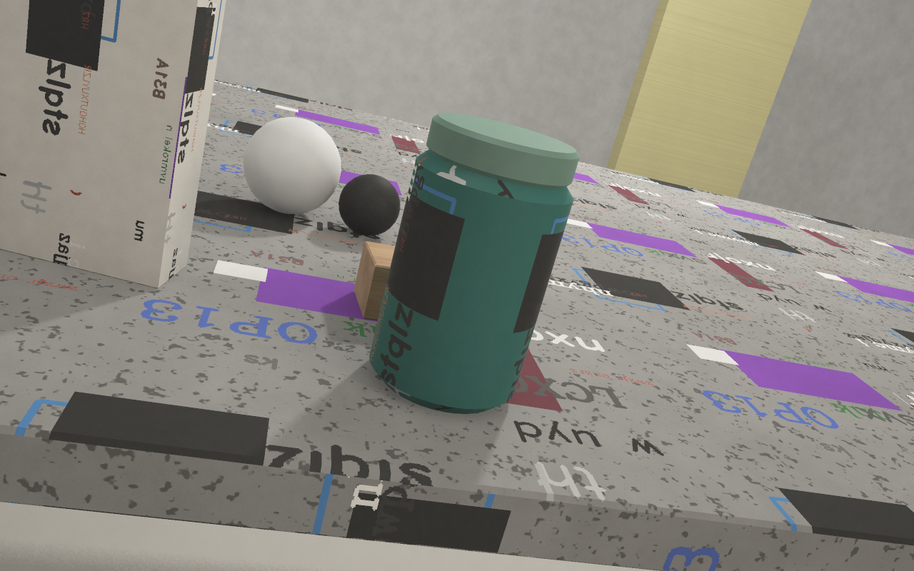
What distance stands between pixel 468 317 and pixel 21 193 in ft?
0.732

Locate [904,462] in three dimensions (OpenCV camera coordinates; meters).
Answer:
(0.236, 0.093, 0.417)

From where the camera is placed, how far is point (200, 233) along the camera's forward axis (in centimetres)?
47.4

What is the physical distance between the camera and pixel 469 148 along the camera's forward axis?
0.999 feet

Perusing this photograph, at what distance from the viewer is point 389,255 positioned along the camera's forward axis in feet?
1.392

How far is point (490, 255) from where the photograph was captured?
31.2 cm

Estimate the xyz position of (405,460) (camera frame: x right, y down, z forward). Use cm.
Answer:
(-1.9, 6.6, 29.7)

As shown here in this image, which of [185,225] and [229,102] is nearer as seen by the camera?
[185,225]

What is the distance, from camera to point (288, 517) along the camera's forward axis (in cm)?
28.4

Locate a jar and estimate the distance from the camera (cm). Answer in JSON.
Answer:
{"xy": [472, 263], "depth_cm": 31.3}

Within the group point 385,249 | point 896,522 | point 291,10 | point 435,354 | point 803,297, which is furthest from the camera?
point 291,10

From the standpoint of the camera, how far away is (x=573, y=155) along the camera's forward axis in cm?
31.9

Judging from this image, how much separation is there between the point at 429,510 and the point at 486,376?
64 mm

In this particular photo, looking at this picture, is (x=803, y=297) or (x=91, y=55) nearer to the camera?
(x=91, y=55)

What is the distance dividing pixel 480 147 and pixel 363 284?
0.147 m

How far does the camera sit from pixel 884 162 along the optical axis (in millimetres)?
4376

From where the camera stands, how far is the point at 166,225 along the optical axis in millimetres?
374

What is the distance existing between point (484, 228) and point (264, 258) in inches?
7.80
